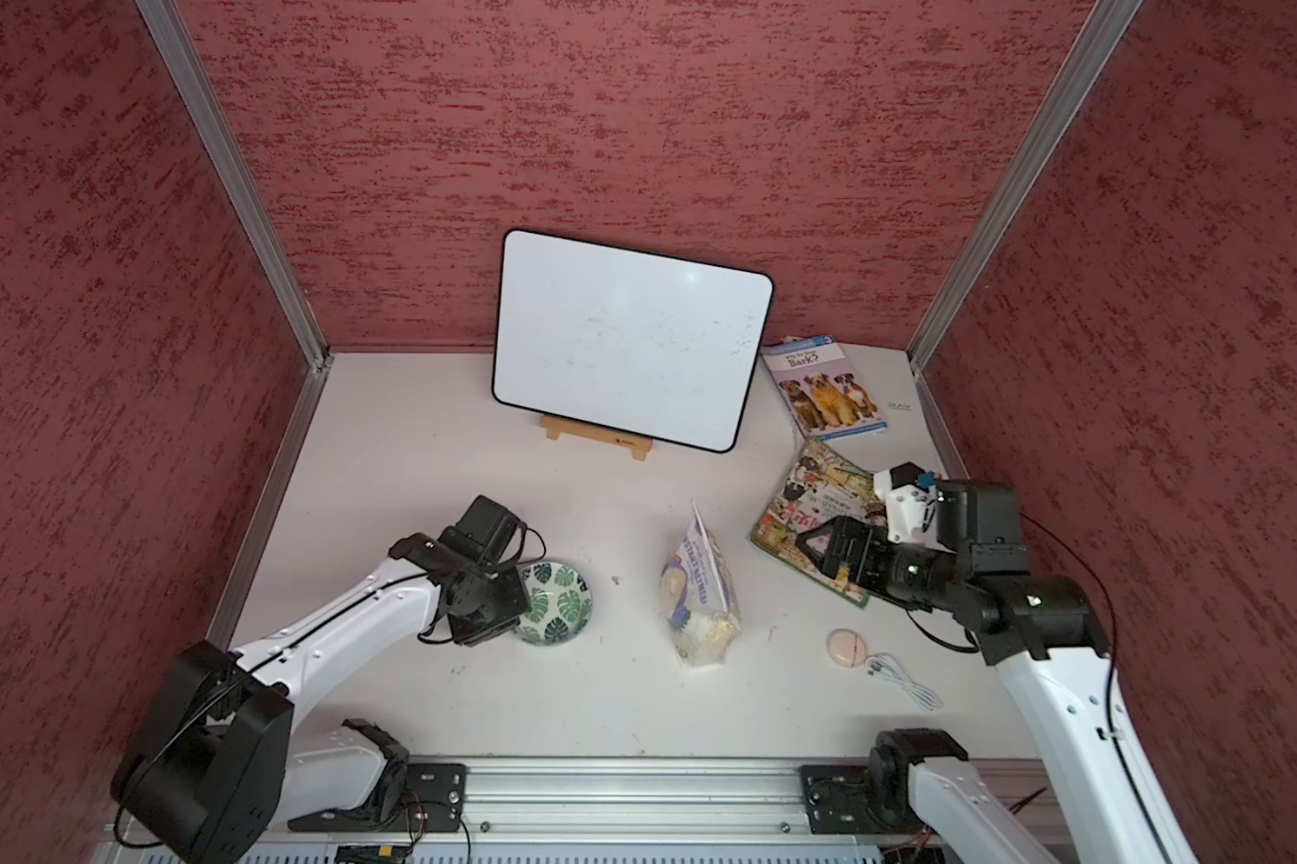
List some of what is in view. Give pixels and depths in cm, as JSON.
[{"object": "white whiteboard black frame", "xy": [656, 351], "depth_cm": 97.5}, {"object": "wooden whiteboard easel stand", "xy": [641, 448], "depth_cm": 105.1}, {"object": "dog cover book", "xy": [828, 400], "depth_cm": 113.1}]
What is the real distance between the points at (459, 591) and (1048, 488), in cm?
85.7
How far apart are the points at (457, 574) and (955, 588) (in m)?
0.449
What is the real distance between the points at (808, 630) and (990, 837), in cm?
35.5
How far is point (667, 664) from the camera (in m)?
0.861
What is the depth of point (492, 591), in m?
0.735
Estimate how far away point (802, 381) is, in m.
1.161
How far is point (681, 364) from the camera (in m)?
0.973
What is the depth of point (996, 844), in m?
0.535
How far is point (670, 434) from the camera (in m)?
1.009
